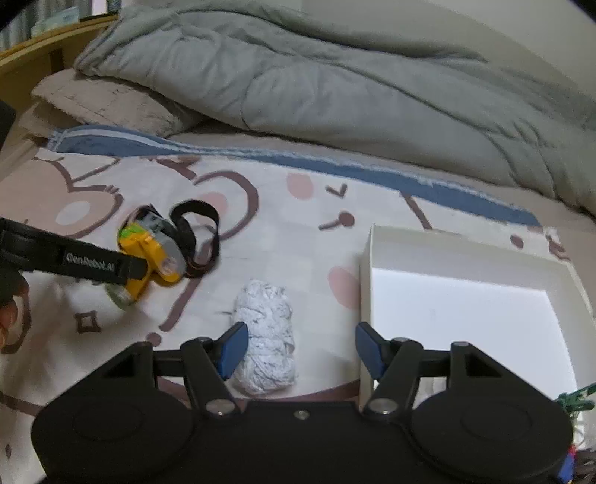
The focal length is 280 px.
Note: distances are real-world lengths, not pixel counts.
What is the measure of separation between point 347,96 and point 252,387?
47.7 cm

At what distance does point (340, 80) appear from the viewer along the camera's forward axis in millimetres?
446

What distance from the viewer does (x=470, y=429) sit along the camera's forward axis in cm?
4.2

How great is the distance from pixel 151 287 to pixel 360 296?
196mm

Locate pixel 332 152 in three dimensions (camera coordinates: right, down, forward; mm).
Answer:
(48, -184, 458)

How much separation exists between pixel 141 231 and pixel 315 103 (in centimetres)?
37.1

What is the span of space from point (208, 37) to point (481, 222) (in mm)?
618

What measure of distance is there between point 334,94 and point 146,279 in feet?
1.40

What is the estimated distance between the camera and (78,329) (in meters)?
0.19

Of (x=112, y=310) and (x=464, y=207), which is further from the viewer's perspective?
(x=464, y=207)

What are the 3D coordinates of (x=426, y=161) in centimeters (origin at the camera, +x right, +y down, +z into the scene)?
(22.5, -17.9, 45.3)

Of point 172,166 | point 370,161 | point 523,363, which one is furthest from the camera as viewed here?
point 370,161

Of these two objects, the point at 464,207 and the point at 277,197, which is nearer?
the point at 277,197

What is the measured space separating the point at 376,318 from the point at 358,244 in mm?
84

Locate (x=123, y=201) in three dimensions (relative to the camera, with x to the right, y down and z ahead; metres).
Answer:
(-0.235, -0.074, 0.300)

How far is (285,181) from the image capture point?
1.038ft

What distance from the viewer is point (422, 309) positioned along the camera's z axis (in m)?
0.24

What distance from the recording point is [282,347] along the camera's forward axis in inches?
6.72

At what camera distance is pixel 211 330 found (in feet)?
0.69

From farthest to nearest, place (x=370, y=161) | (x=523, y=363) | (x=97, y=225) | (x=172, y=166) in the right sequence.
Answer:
(x=370, y=161), (x=172, y=166), (x=97, y=225), (x=523, y=363)

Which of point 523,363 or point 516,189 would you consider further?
point 516,189

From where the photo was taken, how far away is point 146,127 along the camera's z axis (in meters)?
0.42

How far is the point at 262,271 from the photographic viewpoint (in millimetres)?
252
